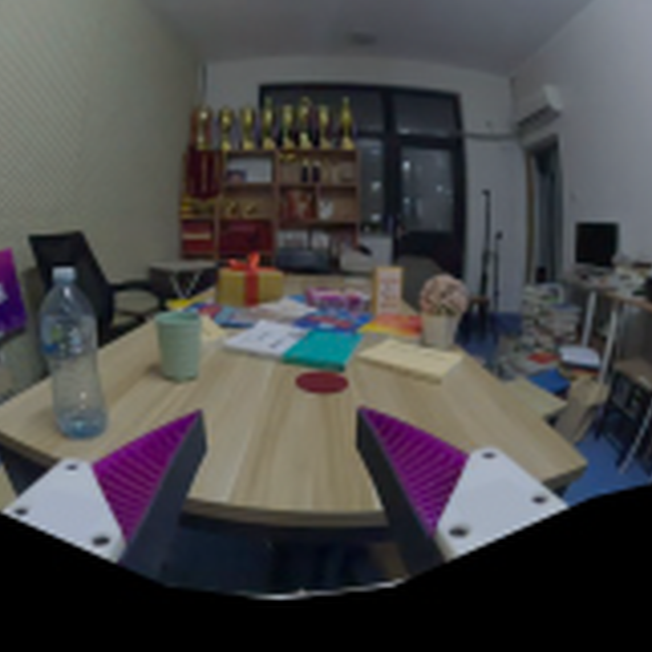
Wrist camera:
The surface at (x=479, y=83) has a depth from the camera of 10 ft.
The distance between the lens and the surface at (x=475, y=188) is 12 ft.
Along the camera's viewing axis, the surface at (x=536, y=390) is 4 ft out.
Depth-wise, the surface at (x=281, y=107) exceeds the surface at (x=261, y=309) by 7 ft.
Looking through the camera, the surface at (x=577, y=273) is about 8 ft away.
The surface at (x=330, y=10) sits 7 ft from the camera.
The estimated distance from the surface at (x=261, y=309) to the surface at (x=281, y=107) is 10 ft.
